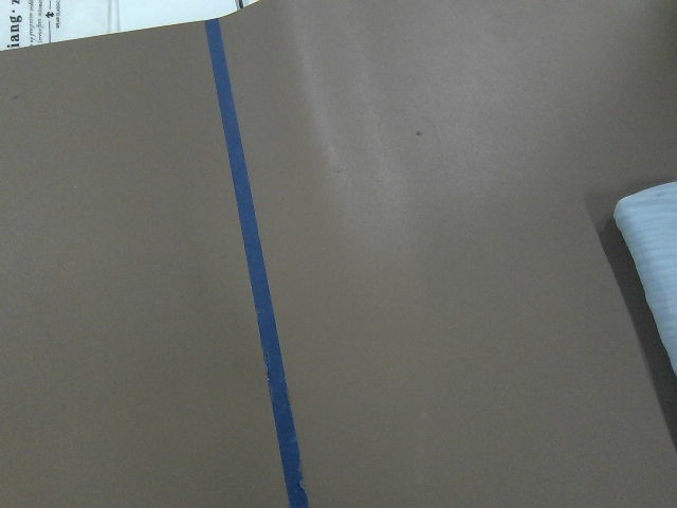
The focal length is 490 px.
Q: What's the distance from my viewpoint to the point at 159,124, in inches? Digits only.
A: 12.7
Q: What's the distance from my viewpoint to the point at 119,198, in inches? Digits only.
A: 12.0
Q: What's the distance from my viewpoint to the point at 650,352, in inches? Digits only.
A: 11.5
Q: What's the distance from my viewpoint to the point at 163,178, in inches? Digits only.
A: 12.2
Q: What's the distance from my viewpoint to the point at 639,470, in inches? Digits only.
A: 10.7
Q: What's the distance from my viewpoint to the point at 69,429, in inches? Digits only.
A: 10.5
